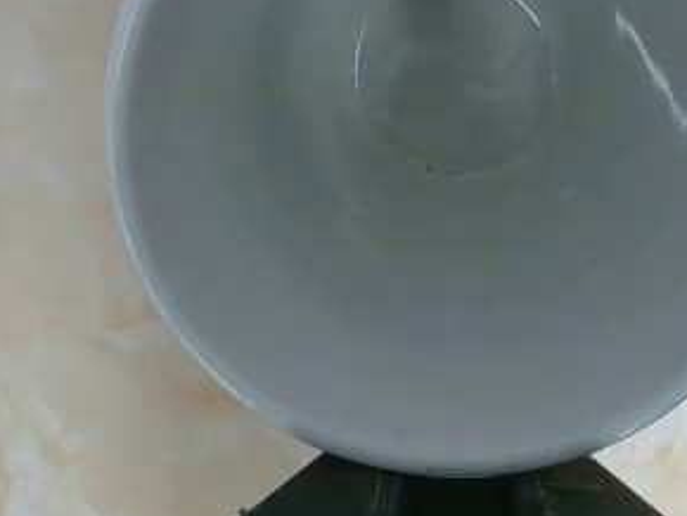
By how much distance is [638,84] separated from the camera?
0.117 meters

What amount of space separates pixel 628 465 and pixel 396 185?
0.294ft

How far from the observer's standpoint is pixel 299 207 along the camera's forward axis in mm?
121

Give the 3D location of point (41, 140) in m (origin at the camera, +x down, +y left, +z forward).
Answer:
(-0.023, 0.058, 0.190)

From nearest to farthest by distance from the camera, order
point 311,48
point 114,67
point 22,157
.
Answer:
point 114,67, point 311,48, point 22,157

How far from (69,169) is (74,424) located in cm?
5.5

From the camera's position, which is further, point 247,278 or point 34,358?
point 34,358

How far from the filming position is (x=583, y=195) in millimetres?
128

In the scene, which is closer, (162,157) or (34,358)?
(162,157)

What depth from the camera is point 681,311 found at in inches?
3.82

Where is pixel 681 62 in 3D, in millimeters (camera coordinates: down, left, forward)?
(-23, -39, 103)

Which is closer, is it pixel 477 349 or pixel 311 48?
pixel 477 349

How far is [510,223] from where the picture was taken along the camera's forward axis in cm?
13.8

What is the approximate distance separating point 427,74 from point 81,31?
68mm

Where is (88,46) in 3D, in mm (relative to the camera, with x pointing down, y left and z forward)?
(-40, 48, 184)

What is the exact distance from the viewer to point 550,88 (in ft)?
0.511

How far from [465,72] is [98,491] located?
0.121 meters

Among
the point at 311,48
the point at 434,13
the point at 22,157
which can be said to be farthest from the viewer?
the point at 22,157

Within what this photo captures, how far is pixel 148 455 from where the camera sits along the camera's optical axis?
0.205 metres

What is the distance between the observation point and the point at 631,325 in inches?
4.01

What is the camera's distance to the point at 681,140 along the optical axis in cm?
10.6

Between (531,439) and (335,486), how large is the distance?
21 millimetres
